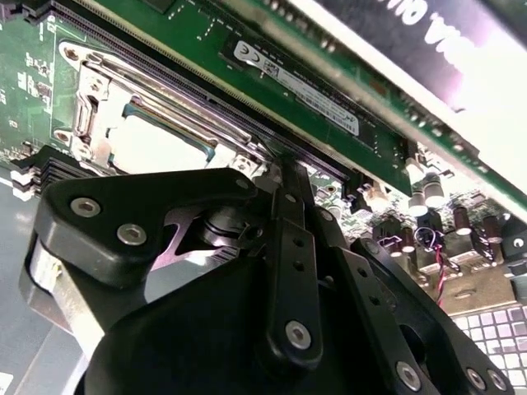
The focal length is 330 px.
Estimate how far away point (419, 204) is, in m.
0.148
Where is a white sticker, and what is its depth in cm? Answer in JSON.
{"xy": [248, 53], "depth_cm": 9.7}
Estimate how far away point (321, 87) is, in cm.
11.1
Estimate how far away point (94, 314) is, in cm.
6.7
